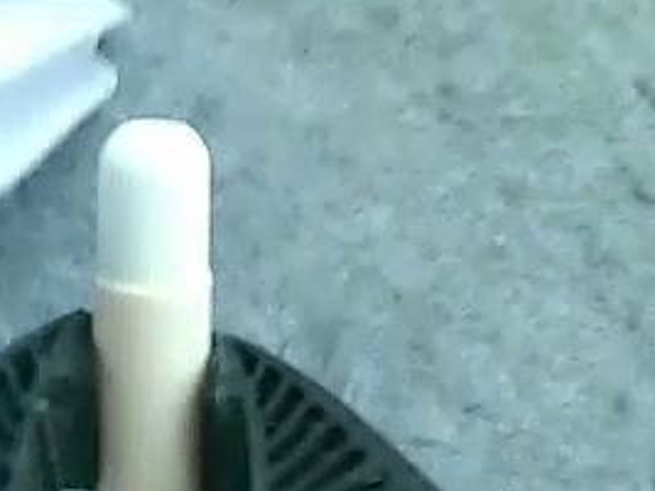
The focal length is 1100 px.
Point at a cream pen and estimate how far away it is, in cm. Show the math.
Pixel: (150, 298)
Endpoints: (101, 427), (197, 427)
Size in pixels = 197 - 101 = 96 px
Physical size ~ 1.1 cm
Distance = focal length * physical size / size in pixels = 1100 * 1.1 / 96 = 12.6 cm
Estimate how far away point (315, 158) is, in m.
0.27
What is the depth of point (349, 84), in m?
0.28
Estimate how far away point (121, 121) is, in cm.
26.8
